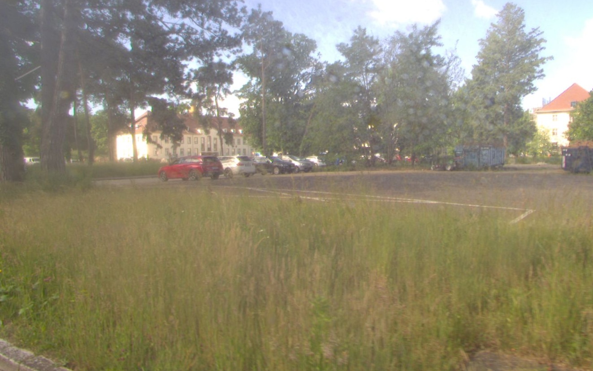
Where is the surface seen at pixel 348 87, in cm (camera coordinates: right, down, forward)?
(385, -693, 3200)

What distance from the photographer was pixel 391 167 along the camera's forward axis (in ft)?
105

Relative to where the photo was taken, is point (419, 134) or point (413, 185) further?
point (419, 134)

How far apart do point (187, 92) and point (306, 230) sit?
17.5 m

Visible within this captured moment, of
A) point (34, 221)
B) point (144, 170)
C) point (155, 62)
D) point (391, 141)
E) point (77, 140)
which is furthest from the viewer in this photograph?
point (77, 140)

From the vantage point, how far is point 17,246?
5.46 m

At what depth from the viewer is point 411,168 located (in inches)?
1212

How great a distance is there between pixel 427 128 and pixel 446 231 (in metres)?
26.2

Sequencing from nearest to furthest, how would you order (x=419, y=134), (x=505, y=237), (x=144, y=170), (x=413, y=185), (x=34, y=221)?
(x=505, y=237), (x=34, y=221), (x=413, y=185), (x=419, y=134), (x=144, y=170)

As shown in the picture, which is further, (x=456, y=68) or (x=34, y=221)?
(x=456, y=68)

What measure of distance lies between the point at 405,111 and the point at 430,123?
7.38ft

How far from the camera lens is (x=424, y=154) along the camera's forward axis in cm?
3039

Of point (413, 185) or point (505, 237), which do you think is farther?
point (413, 185)

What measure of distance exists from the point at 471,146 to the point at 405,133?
4.96 metres

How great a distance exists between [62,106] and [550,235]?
1688 centimetres

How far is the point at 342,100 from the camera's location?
32306 mm

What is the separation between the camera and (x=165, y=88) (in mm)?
20879

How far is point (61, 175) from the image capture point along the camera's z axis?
14451mm

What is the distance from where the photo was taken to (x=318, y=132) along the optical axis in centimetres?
3228

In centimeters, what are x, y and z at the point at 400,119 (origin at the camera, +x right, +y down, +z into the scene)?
(730, -445, 3018)

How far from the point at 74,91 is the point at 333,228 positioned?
15.1 metres

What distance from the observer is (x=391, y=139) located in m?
32.6

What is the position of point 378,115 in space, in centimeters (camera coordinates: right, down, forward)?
(603, -493, 3172)
